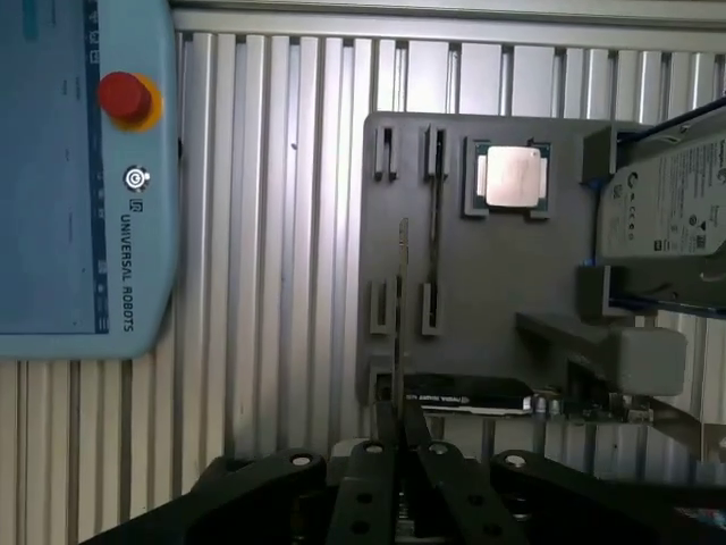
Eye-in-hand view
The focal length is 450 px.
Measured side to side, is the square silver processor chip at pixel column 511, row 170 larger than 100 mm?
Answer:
No.
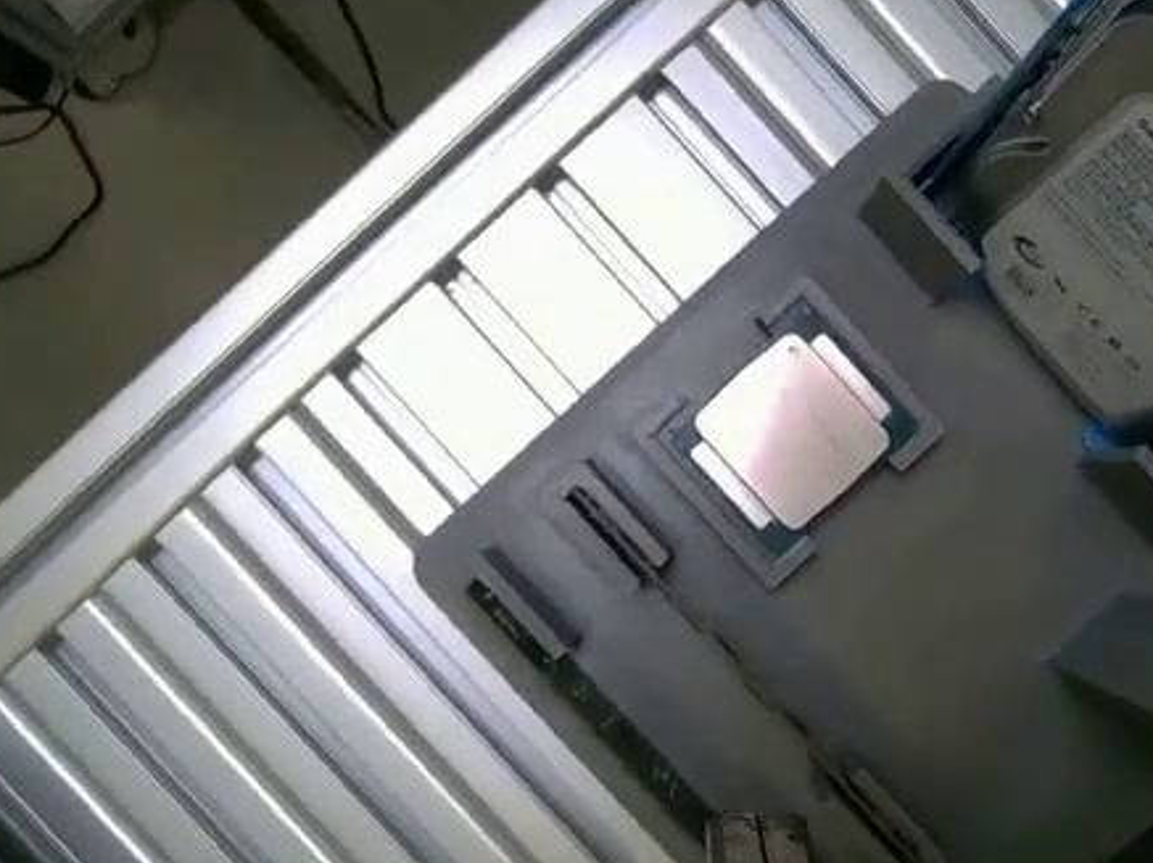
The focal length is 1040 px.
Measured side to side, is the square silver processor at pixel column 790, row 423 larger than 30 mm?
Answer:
Yes.
